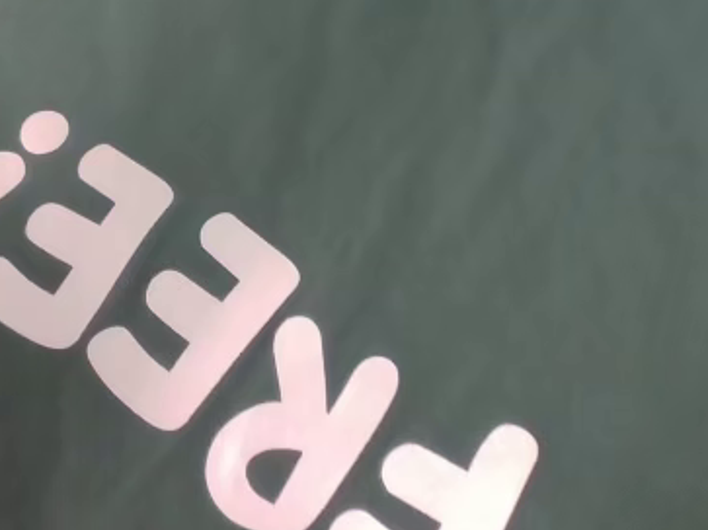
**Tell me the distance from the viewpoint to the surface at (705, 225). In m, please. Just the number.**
0.287

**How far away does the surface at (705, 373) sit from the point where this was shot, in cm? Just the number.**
27.4

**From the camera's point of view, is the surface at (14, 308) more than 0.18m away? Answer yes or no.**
Yes.

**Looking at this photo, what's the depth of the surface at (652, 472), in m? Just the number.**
0.268

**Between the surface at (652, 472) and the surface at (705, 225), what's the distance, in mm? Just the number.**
62

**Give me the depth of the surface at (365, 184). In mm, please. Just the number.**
308

